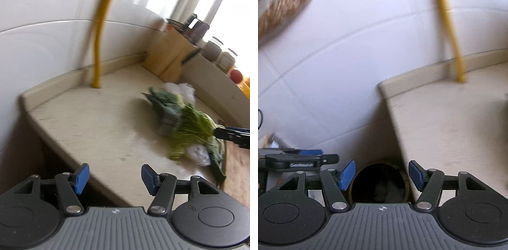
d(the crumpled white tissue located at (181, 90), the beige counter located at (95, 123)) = 32.7 centimetres
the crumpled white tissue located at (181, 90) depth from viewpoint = 44.8 centimetres
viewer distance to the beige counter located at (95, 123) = 26.9 centimetres
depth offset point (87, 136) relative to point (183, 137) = -4.8 centimetres
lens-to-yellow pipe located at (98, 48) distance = 27.7 centimetres
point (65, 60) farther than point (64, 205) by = 19.9 centimetres
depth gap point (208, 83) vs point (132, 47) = 8.4 centimetres
